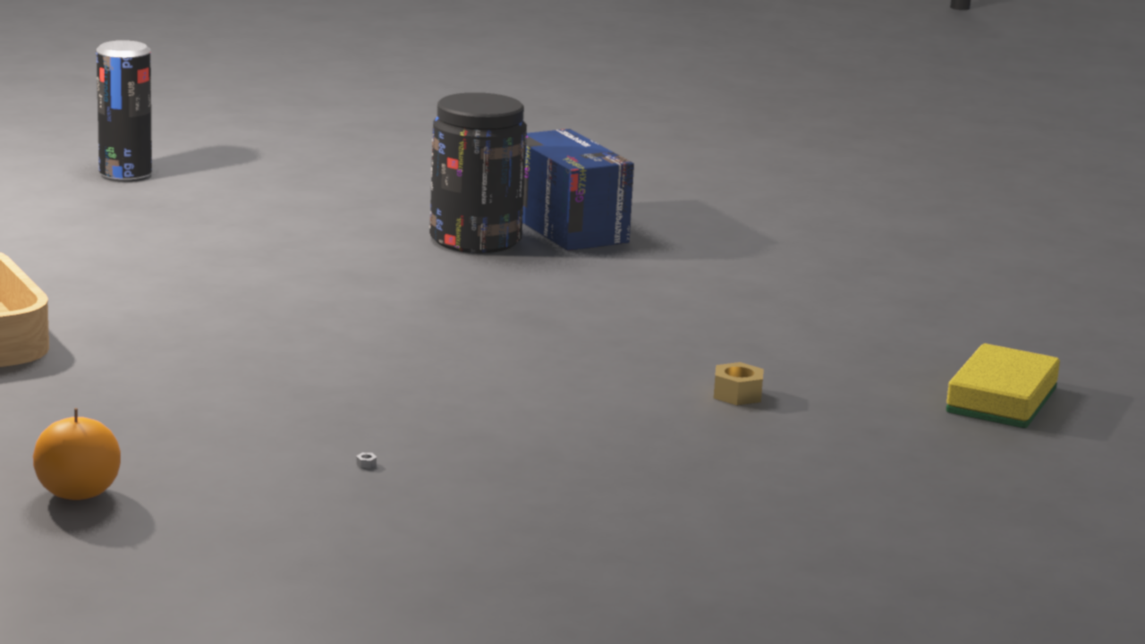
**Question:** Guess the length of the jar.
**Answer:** 0.15m

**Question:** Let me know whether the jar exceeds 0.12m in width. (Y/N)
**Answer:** N

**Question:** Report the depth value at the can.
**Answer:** 2.33m

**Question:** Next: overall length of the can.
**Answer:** 0.14m

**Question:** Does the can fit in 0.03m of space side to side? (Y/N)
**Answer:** N

